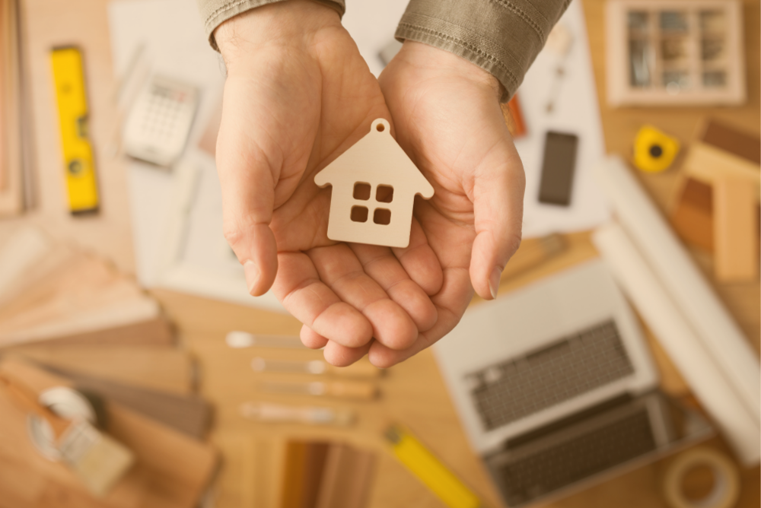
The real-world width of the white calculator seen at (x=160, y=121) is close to 0.11 meters.
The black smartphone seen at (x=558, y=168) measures 0.05 meters across.
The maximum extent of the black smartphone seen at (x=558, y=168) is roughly 0.13 meters.
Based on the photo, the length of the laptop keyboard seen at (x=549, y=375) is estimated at 0.27 meters.
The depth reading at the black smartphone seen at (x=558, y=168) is 1.22 meters.
